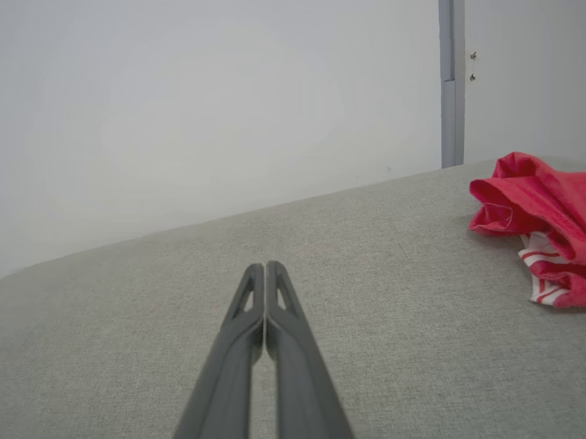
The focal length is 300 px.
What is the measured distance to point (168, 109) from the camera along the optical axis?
56.2cm

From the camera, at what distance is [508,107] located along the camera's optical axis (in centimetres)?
63.4

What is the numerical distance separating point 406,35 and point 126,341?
0.620 meters

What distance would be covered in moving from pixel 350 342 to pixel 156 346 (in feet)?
0.568

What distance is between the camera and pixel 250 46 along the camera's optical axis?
520 millimetres

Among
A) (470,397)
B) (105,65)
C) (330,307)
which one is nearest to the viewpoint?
(470,397)

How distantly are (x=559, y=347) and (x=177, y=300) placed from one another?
0.308m

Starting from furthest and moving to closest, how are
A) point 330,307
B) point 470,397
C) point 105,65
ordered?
point 105,65 > point 330,307 > point 470,397

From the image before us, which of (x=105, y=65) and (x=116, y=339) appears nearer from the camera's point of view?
(x=116, y=339)

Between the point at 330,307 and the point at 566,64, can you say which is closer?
the point at 330,307

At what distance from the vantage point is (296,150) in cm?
62.0

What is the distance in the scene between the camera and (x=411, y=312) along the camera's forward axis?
0.791ft

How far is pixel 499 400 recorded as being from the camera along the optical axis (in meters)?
0.181

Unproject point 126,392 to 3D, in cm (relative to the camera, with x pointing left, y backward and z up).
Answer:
(13.8, -23.3, -14.5)

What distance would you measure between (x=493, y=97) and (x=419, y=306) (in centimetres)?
57.0

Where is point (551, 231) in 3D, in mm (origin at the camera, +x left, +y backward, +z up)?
(-184, -231, -9)

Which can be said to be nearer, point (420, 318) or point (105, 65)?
point (420, 318)

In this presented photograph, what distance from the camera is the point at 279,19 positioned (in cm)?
50.3

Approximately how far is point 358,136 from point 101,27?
1.659 feet

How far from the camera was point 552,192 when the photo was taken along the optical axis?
25.6cm

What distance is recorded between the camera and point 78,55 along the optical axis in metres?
0.491

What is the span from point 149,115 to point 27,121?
0.258 meters

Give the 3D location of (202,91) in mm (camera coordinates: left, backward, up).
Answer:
(170, -551, 242)
